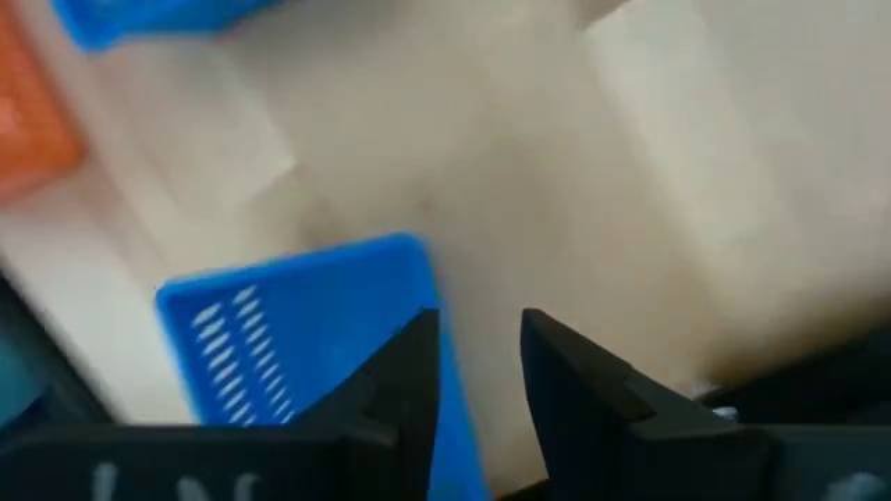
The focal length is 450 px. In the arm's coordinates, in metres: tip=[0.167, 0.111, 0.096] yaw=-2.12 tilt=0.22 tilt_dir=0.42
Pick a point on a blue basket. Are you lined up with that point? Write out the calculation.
Blue basket: pixel (276, 324)
Spot straight below the gripper: (512, 237)
Offset right in the image ≈ -0.120 m
Offset up in the image ≈ -0.049 m
Image right, in the arm's axes = (cos(yaw), sin(yaw)) = (cos(-2.12), sin(-2.12)) = (-0.522, -0.853)
Image up, in the arm's axes = (-sin(yaw), cos(yaw)) = (0.853, -0.522)
Move = offset right * image right + offset up * image up = -0.120 * (-0.522, -0.853) + (-0.049) * (0.853, -0.522) = (0.021, 0.128) m
New position = tip + move = (0.167, 0.111) + (0.021, 0.128) = (0.188, 0.239) m
Distance to move = sqrt(0.021^2 + 0.128^2) = 0.130 m
Lined up (within 0.02 m)? 0.130 >= 0.02, so no
